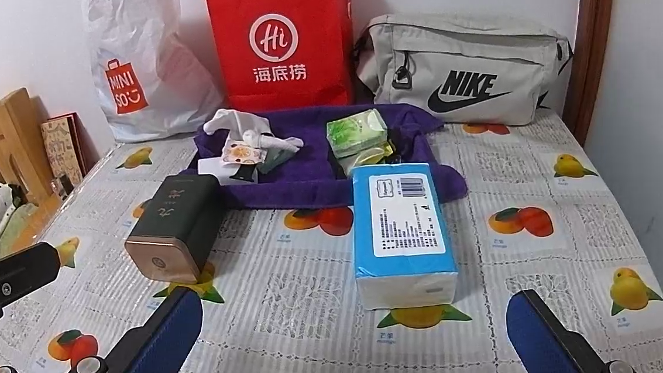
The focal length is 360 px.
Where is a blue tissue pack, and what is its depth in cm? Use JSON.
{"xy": [404, 263], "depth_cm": 30.3}
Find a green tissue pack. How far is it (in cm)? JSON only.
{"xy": [355, 133], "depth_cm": 48.2}
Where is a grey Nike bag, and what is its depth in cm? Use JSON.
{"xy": [456, 67], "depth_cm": 54.7}
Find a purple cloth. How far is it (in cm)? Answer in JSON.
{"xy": [310, 191], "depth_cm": 43.5}
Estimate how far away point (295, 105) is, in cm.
62.8
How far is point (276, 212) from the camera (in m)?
0.445
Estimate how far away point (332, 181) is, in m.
0.433
